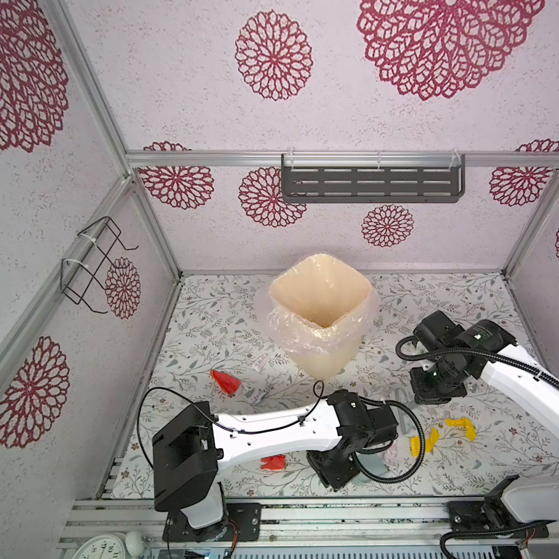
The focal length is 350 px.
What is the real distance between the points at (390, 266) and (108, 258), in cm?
86.1
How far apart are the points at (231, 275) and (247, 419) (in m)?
0.83
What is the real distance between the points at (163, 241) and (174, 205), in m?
0.14
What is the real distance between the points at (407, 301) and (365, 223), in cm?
29.1
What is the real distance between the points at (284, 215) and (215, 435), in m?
0.80
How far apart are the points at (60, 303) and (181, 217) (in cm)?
48.9
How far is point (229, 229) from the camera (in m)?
1.13
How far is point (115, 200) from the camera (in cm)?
88.5
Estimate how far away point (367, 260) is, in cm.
126.6
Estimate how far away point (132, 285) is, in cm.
101.5
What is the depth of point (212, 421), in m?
0.44
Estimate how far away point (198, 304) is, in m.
1.15
